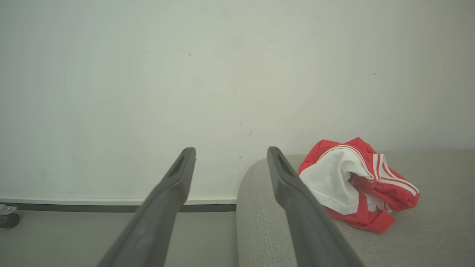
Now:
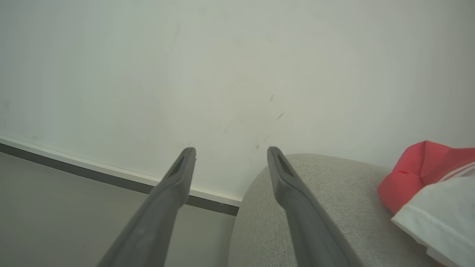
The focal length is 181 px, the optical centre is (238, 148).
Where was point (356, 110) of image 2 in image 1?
[300, 121]
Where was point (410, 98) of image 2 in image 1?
[333, 104]
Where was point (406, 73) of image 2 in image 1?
[324, 90]
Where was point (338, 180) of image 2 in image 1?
hidden
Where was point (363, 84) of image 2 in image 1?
[298, 104]
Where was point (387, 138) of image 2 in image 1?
[327, 132]
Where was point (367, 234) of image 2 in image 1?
hidden
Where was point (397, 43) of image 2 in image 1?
[311, 75]
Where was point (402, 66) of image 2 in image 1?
[320, 87]
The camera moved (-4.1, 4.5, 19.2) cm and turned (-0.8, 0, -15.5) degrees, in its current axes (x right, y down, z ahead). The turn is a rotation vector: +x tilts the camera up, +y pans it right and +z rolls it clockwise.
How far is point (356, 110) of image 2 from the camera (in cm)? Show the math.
Match in image 1: (300, 121)
Lens distortion: small
Without the rotation = (300, 121) rotated by (0.8, 0, 15.5) degrees = (305, 136)
Disparity in x = 305 - 356 = -51 px
Pixels from centre = 305 - 238 = 67 px
Depth = (focal length * move right - pixels from centre * move ahead) / disparity = (181 * (-4.1) - 67 * 19.2) / (-51) = (-742.1 - 1286.4) / (-51) = -2028.5 / (-51) = 39.8 cm
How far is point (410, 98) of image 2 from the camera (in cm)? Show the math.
Match in image 1: (333, 104)
Lens distortion: too large to triangulate
Estimated depth ≈ 37.1 cm
